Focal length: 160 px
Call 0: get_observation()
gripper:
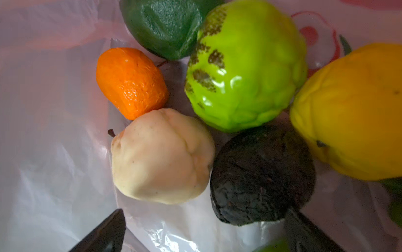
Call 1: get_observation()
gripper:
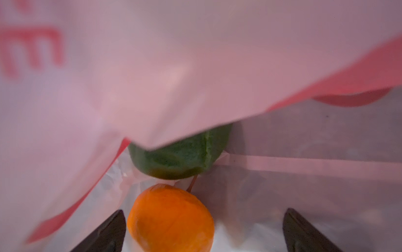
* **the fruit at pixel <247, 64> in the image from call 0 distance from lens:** 3.3 inches
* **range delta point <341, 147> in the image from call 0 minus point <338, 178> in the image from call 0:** -1.6 inches
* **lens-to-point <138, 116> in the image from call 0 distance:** 5.1 inches
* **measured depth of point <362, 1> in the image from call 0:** 5.0 inches
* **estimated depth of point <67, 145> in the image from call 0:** 8.1 inches
